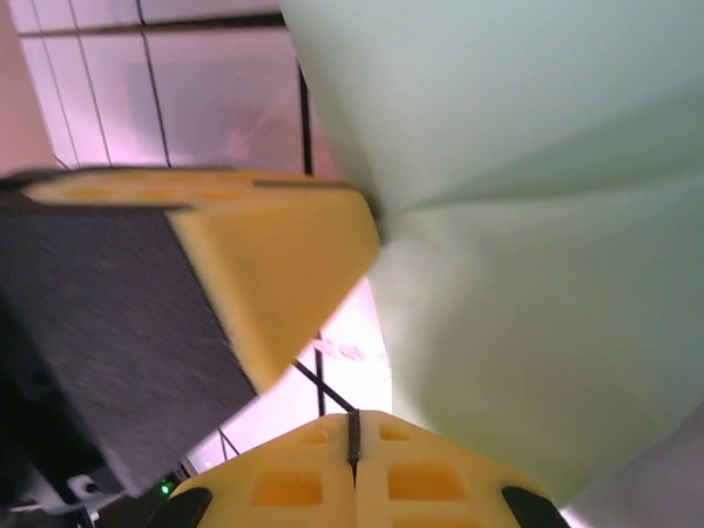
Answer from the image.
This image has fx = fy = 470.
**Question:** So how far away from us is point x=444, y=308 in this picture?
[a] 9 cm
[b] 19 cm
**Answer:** [a] 9 cm

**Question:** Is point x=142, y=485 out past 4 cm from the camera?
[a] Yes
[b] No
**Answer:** [a] Yes

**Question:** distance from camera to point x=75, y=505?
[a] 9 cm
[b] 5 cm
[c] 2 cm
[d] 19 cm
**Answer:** [a] 9 cm

